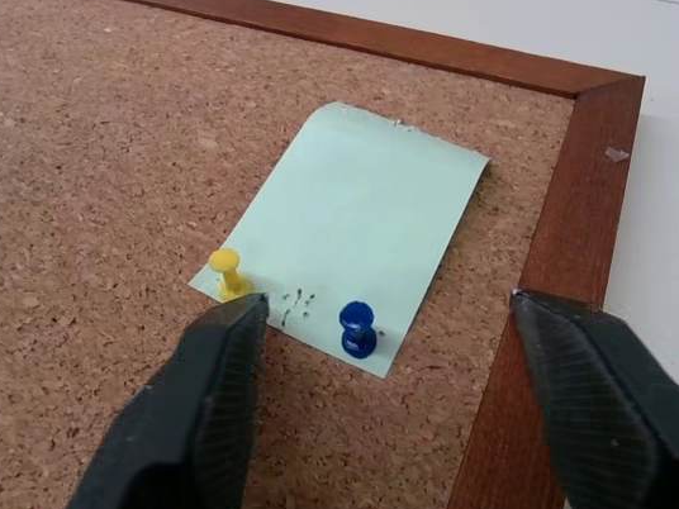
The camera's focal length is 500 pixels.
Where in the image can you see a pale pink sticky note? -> This image doesn't seem to have a pale pink sticky note in it.
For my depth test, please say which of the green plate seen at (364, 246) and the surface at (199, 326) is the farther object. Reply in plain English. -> I'd need a view that shows the green plate, and this one doesn't.
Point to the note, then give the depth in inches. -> (355, 232), 5 in
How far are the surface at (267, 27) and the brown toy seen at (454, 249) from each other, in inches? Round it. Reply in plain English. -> I don't see a brown toy.
